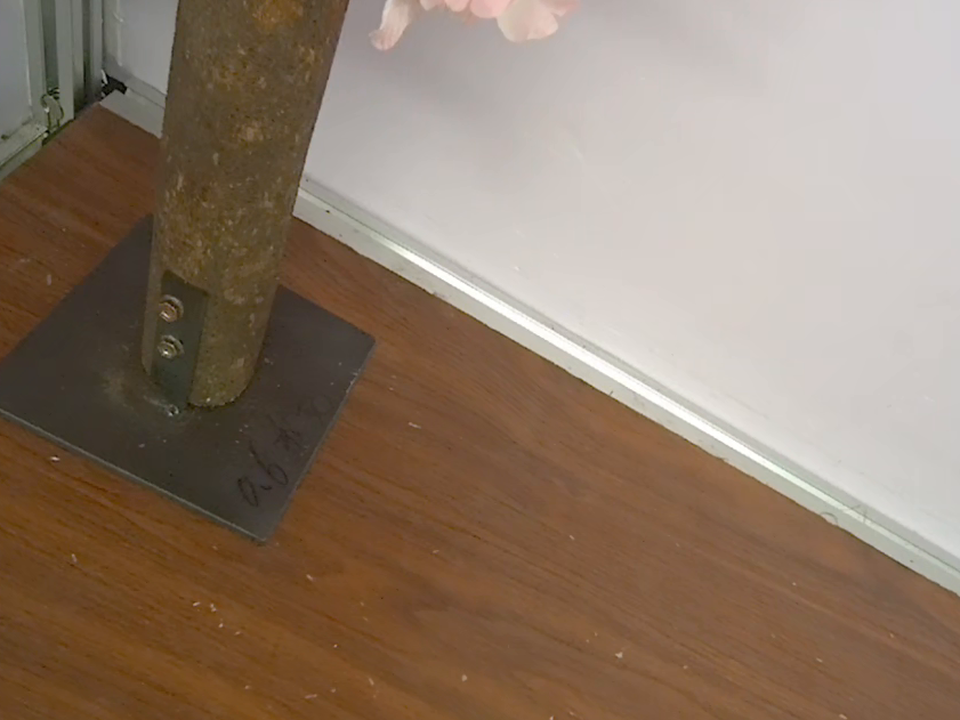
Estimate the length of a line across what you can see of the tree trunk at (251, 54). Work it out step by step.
Physical size ≈ 5.0 cm
Edge pixels: (175, 44), (330, 66)
Size in pixels = √((330 − 175)² + (66 − 44)²) = 157 px
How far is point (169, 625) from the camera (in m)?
0.329
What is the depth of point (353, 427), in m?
0.422
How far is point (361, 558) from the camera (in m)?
0.382
